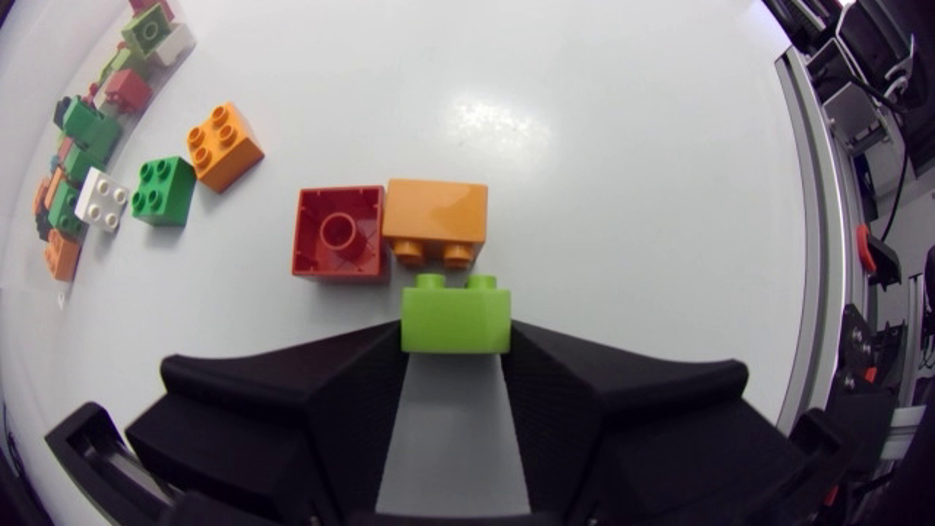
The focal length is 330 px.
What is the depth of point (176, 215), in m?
0.121
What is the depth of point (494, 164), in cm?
13.9
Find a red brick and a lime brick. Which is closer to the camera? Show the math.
Red brick: at (339, 235), depth: about 11.6 cm
Lime brick: at (456, 310), depth: about 9.5 cm
Comparison: 9.5 < 11.6
Closer to the camera: lime brick
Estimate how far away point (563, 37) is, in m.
0.163
